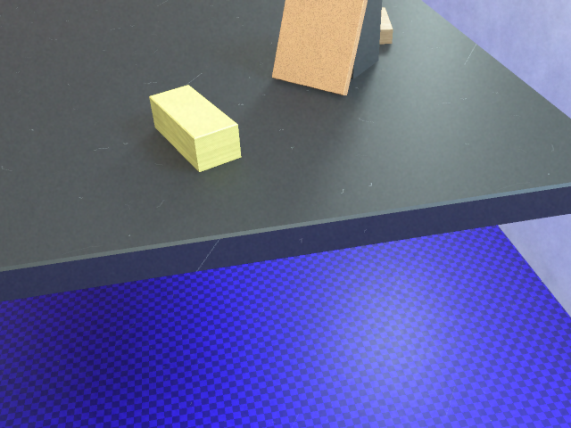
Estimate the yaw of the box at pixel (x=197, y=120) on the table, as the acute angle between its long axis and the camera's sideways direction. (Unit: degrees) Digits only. 57
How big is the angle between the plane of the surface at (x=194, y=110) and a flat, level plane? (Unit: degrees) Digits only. 0
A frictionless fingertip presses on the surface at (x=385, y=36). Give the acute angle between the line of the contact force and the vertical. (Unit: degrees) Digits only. 90
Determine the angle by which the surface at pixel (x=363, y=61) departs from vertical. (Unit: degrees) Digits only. 0
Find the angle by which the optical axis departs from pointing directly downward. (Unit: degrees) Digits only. 53
